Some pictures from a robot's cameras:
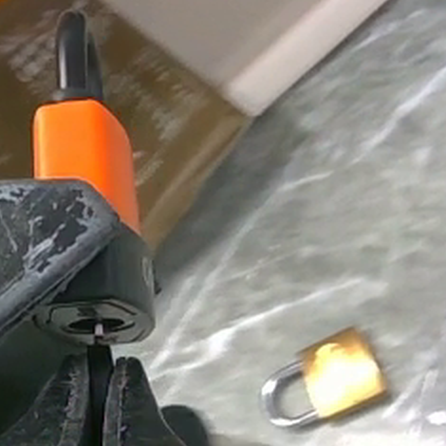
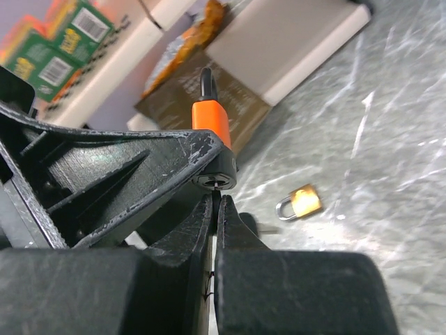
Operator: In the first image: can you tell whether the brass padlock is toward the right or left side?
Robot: right
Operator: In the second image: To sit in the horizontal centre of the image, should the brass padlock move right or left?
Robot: left
